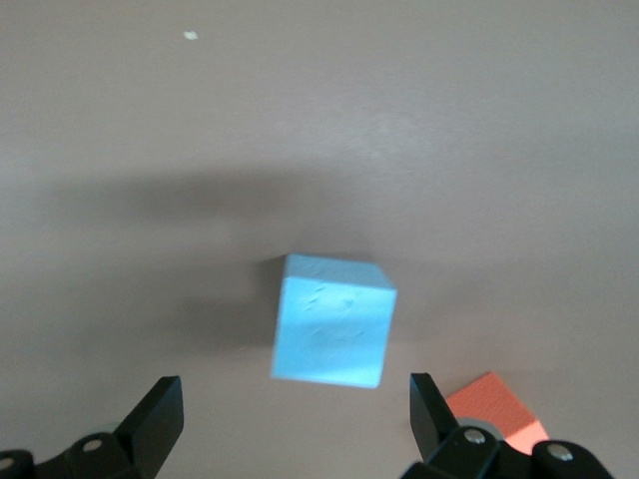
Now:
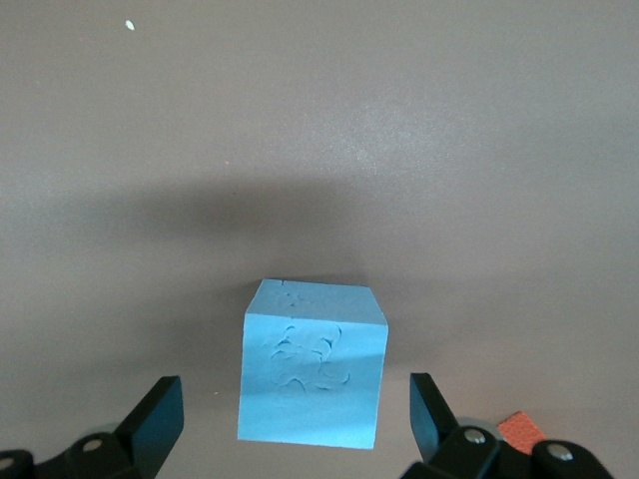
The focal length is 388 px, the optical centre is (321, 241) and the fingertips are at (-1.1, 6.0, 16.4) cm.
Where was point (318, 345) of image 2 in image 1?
[340, 304]
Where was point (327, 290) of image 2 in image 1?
[343, 265]
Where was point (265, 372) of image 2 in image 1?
[298, 324]
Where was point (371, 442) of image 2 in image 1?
[376, 382]
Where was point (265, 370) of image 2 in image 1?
[298, 322]
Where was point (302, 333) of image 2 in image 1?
[328, 294]
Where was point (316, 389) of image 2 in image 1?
[336, 339]
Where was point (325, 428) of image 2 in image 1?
[341, 370]
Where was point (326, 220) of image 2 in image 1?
[342, 207]
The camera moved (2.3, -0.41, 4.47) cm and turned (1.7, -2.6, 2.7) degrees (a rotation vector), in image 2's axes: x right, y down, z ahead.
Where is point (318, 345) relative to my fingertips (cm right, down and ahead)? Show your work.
Match in image 1: (340, 304)
Lens distortion: small
Without the rotation = (340, 304) rotated by (-1.7, 2.6, -2.7) degrees = (361, 315)
Disparity in x = 361 − 318 = 43 px
Pixels from centre = 361 − 321 = 40 px
Depth = (focal length × move right − pixels from centre × move ahead) / disparity = (388 × 2.3 − 40 × 4.47) / 43 = (892.4 − 178.8) / 43 = 713.6 / 43 = 16.6 cm
Right of the camera = (x − centre x) × depth / focal length = (318 − 321) × 16.6 / 388 = -0.1 cm
Down from the camera = (y − centre y) × depth / focal length = (345 − 241) × 16.6 / 388 = 4.4 cm
From the fingertips = (right, down, depth) − fingertips = (-0.1, 4.4, 16.6) − (-1.1, 6.0, 16.4) = (1.0, -1.6, 0.2) cm
Between the fingers? maybe
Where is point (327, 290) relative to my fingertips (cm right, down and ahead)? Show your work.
Match in image 1: (343, 265)
Lens distortion: small
Without the rotation = (343, 265) rotated by (-1.7, 2.6, -2.7) degrees = (362, 275)
Disparity in x = 362 − 327 = 35 px
Pixels from centre = 362 − 321 = 41 px
Depth = (focal length × move right − pixels from centre × move ahead) / disparity = (388 × 2.3 − 41 × 4.47) / 35 = (892.4 − 183.27) / 35 = 709.13 / 35 = 20.3 cm
Right of the camera = (x − centre x) × depth / focal length = (327 − 321) × 20.3 / 388 = 0.3 cm
Down from the camera = (y − centre y) × depth / focal length = (290 − 241) × 20.3 / 388 = 2.6 cm
From the fingertips = (right, down, depth) − fingertips = (0.3, 2.6, 20.3) − (-1.1, 6.0, 16.4) = (1.4, -3.4, 3.9) cm
Between the fingers? no
